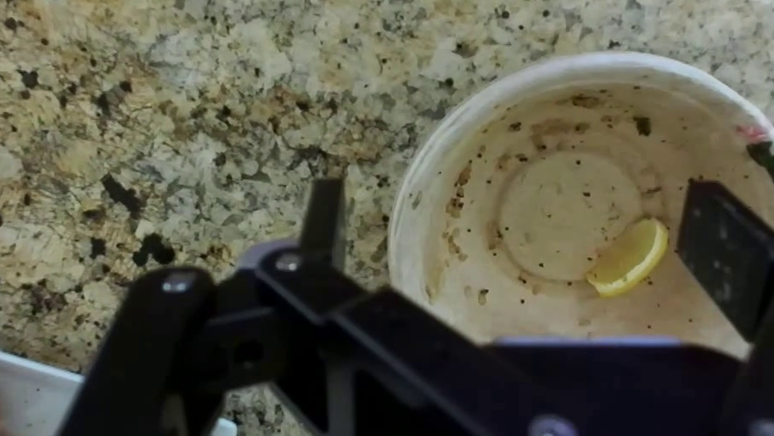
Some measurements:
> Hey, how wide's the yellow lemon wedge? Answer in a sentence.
The real width of the yellow lemon wedge is roughly 2.6 cm.
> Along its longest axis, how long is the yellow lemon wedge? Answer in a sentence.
Measured along its longest side, the yellow lemon wedge is about 5.4 cm.
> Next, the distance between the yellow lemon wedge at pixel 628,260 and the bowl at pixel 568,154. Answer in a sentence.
The Euclidean distance from the yellow lemon wedge at pixel 628,260 to the bowl at pixel 568,154 measures 7.0 cm.
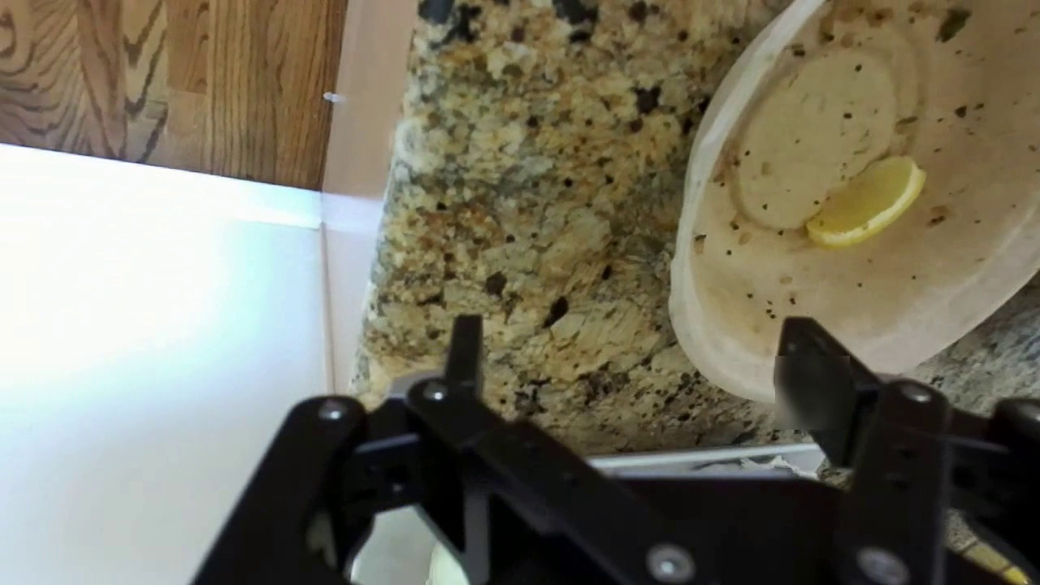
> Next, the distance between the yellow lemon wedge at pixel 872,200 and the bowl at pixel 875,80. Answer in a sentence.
The Euclidean distance from the yellow lemon wedge at pixel 872,200 to the bowl at pixel 875,80 measures 5.4 cm.
